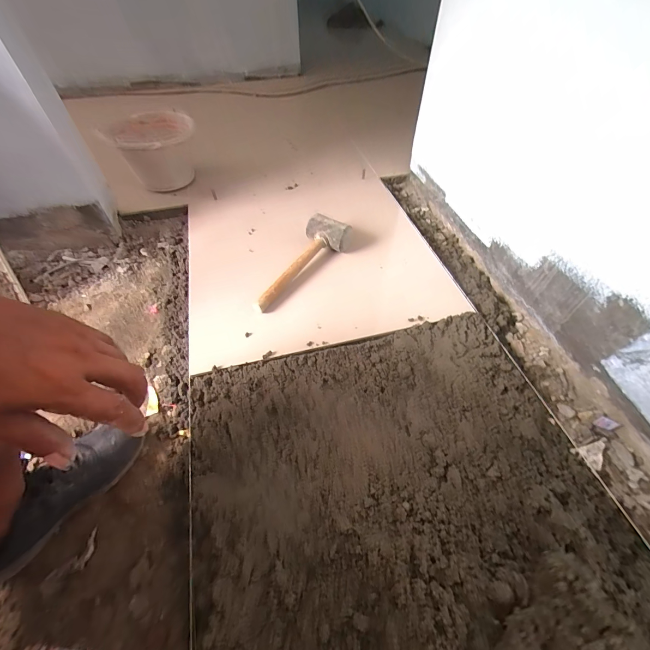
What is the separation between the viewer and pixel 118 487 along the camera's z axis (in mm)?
519

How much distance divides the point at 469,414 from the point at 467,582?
0.25 m

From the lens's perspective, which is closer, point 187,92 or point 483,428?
point 483,428

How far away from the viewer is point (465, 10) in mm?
806

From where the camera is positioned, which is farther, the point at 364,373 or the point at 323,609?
the point at 364,373

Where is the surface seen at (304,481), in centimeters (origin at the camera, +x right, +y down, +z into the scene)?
(-3.2, 23.8, 48.7)

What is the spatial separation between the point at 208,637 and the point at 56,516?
28.8cm

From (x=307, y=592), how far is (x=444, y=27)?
4.035 ft

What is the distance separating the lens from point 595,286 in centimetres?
54.9

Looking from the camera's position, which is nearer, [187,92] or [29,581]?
[29,581]

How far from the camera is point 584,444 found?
0.54 m

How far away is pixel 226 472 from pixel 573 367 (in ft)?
2.16

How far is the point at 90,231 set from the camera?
816mm

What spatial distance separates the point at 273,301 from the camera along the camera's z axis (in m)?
0.69

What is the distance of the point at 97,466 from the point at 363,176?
1.02 meters

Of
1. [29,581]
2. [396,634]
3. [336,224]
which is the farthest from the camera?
[336,224]

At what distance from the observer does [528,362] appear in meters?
0.65

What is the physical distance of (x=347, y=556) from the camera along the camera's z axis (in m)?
0.42

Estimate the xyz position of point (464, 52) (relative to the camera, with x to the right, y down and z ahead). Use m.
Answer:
(0.378, -0.736, 0.868)

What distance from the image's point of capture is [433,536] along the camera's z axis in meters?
0.42

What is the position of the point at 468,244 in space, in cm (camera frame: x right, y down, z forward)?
(38.3, -21.7, 86.0)

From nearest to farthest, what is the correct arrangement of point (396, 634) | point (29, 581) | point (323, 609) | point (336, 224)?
point (396, 634)
point (323, 609)
point (29, 581)
point (336, 224)

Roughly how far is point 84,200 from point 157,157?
8.18 inches
